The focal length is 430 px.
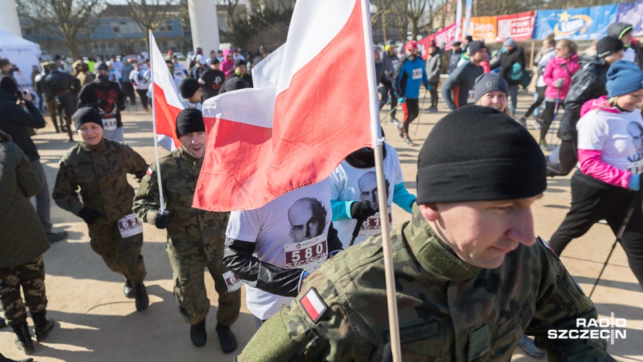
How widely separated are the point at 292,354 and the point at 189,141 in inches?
88.5

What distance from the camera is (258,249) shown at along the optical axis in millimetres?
2461

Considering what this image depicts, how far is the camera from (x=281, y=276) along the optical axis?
2.15 m

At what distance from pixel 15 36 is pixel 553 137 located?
63.8 feet

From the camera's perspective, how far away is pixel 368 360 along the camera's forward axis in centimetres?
131

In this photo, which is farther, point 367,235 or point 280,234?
point 367,235

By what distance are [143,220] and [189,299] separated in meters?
0.72

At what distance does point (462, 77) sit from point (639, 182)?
4.76 metres

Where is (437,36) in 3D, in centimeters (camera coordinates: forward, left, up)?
(1836, -498, 622)

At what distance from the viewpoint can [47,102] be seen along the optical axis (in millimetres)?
12227

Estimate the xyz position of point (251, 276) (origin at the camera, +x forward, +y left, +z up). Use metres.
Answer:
(2.23, 0.37, -0.50)

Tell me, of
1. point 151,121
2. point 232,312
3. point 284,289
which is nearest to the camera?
point 284,289

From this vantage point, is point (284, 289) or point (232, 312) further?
point (232, 312)

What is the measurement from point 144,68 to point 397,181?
49.0 ft

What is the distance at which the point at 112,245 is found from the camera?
162 inches

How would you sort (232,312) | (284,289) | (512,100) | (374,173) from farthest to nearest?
(512,100), (232,312), (374,173), (284,289)

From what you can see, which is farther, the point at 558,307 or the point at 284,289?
the point at 284,289

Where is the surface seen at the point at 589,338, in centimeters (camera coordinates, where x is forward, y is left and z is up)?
(152, -95, -56)

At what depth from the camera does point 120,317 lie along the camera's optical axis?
163 inches

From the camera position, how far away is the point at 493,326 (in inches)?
55.4

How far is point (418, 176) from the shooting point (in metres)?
1.33

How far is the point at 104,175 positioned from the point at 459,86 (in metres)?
6.17

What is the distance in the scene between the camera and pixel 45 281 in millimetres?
4836
